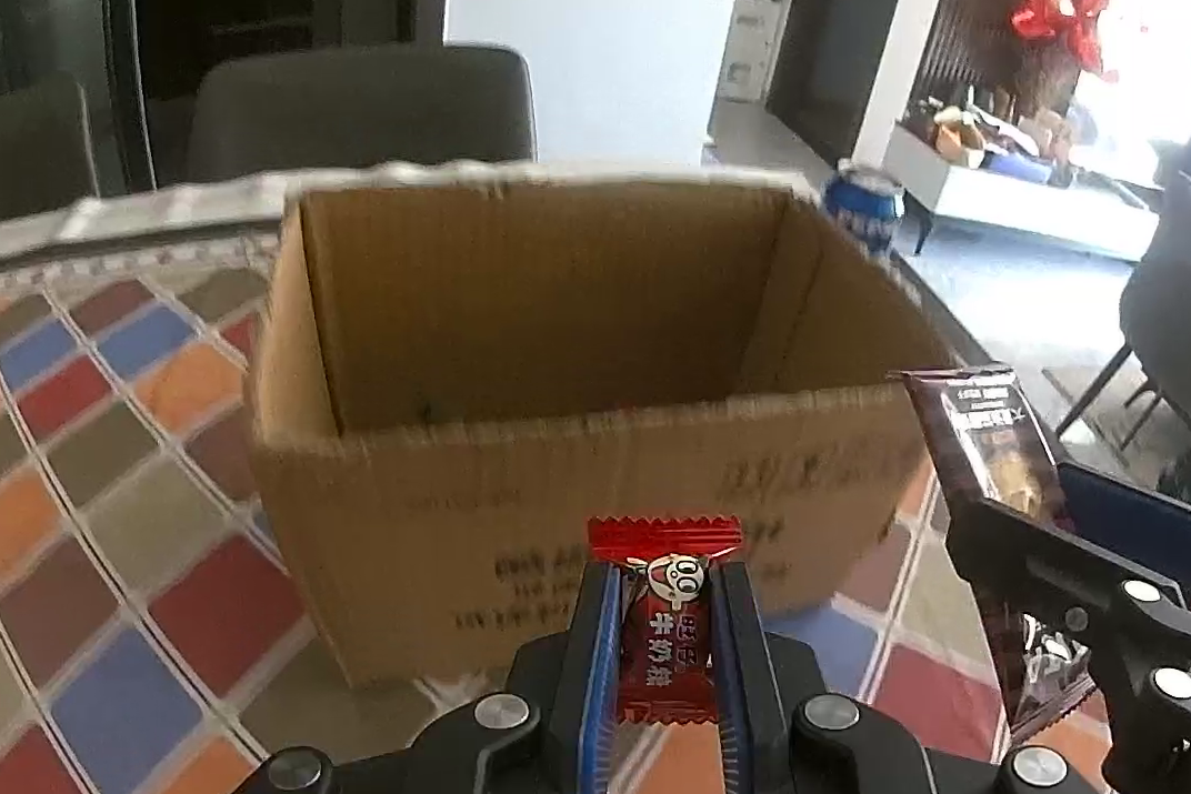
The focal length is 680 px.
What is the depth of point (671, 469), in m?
0.199
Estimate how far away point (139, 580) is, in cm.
25.3
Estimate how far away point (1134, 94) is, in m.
2.378
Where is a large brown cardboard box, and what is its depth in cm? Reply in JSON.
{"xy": [490, 363], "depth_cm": 33.0}
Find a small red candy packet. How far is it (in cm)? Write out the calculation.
Pixel: (662, 650)
Opposite edges: (665, 518), (669, 722)
Apparent size = sqrt((669 - 665)^2 + (722 - 518)^2) = 204 px
Actual size: about 3.8 cm
Distance from the camera = focal length * actual size / apparent size = 680 * 3.8 / 204 = 12.7 cm
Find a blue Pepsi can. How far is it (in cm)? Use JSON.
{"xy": [860, 198], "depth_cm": 46.1}
